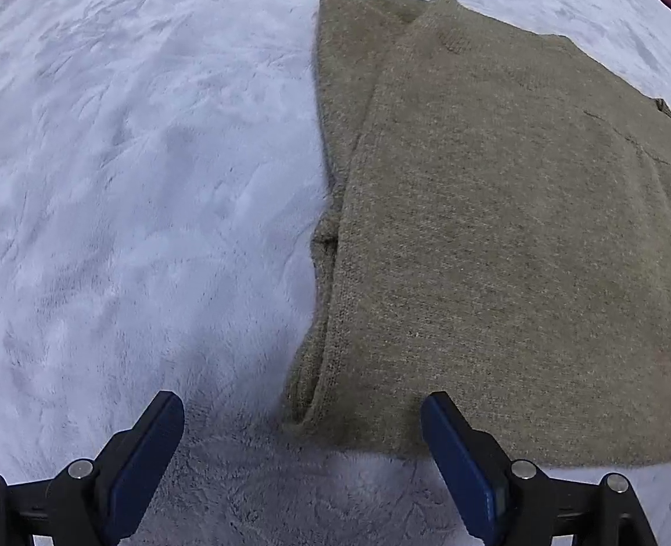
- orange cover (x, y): Not in view
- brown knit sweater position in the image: (531, 252)
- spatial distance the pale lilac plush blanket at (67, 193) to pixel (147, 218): 6 cm
